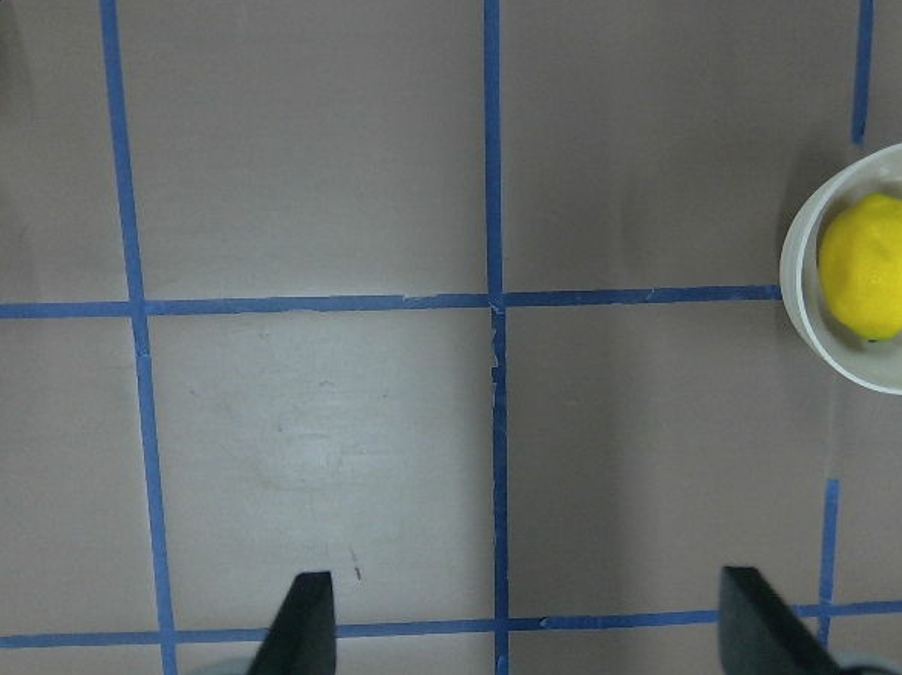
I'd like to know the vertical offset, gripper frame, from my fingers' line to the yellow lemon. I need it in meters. 0.077 m up
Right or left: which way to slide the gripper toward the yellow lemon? right
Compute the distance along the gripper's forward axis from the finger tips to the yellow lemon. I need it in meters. 0.280 m
